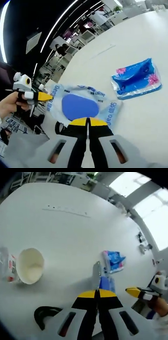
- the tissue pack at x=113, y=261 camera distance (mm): 313
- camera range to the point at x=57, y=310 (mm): 159
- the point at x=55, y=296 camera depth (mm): 183
